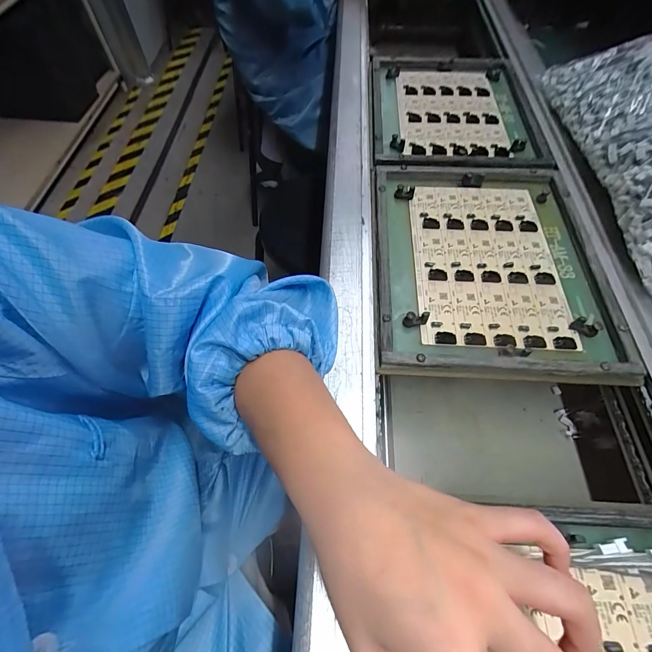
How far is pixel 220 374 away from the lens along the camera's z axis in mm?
237

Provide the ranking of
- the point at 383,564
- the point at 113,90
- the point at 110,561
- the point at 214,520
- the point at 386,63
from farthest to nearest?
1. the point at 113,90
2. the point at 386,63
3. the point at 214,520
4. the point at 110,561
5. the point at 383,564

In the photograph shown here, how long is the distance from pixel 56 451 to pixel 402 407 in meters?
0.286

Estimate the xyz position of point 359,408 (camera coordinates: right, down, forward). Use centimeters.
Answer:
(2.5, 6.0, 25.4)

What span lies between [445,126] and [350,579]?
1.551 ft

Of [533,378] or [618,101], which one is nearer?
[533,378]

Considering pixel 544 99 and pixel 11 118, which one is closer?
pixel 544 99

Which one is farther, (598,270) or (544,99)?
(544,99)

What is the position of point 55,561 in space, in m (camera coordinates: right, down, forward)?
(-0.152, 0.133, 0.196)

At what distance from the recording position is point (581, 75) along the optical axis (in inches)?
15.80

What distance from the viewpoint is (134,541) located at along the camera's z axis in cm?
25.1

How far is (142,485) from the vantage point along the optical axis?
275 millimetres

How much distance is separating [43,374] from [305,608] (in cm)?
20.7

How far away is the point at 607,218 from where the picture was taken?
13.14 inches

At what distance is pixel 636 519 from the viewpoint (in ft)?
0.711

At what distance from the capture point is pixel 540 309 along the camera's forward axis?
0.304m

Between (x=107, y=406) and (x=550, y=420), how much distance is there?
0.411 m

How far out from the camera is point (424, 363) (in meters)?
0.272

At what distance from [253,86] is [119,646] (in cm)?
111.6

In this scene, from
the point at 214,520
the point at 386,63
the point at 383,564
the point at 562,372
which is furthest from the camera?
the point at 386,63

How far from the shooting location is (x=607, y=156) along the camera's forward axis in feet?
1.107

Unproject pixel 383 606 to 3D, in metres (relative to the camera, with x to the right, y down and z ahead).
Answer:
(0.025, 0.121, 0.151)

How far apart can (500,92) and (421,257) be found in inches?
12.71
